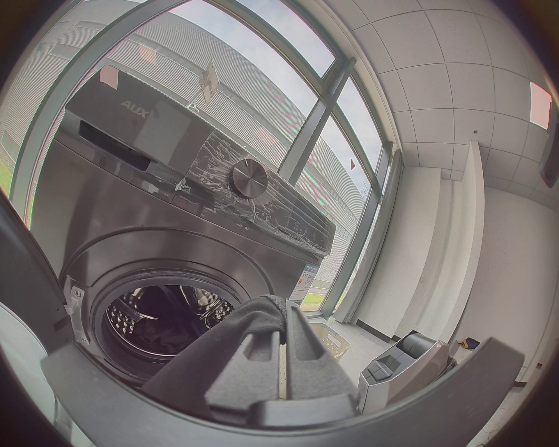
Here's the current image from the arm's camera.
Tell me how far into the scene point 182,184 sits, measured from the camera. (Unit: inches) 6.6 in.
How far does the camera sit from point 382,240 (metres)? 1.906 m.
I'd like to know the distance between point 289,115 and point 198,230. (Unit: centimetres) 121.0 cm.
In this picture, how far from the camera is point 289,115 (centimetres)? 103.4 cm.
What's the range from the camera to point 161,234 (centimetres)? 17.1 cm.
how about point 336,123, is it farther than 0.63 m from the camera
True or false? True.
